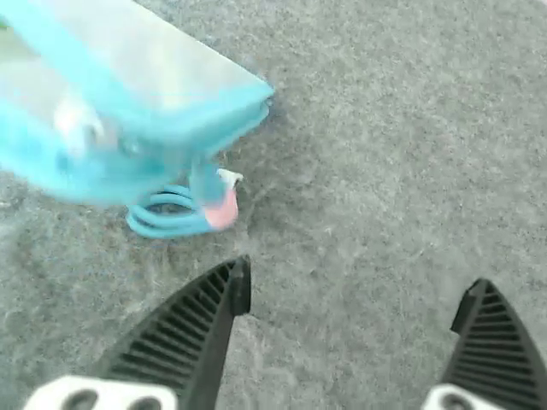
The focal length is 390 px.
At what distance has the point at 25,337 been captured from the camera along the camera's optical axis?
22.2cm

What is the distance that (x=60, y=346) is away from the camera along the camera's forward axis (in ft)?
0.73

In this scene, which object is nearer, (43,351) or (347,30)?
(43,351)

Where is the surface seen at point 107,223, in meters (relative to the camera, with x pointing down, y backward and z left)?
(0.014, -0.245, 0.103)

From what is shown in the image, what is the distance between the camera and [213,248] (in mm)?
246

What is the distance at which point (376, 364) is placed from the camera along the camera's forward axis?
233 millimetres

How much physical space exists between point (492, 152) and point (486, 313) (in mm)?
219

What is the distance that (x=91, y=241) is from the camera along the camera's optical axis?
0.24 m

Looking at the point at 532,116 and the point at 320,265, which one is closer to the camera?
the point at 320,265

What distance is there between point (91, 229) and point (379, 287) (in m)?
0.18

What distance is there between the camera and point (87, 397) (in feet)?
0.24

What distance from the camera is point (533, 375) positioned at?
82 millimetres

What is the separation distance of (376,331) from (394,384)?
31 millimetres

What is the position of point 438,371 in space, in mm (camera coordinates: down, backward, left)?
(103, -234, -101)

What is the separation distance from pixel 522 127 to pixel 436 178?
8.4 cm

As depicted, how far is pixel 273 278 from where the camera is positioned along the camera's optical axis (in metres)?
0.24

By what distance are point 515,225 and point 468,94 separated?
10.4 cm

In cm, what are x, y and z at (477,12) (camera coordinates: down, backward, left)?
(-15.7, -32.2, -17.2)

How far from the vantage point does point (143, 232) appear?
0.792 feet

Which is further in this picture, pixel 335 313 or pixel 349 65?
pixel 349 65

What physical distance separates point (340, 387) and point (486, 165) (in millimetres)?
185
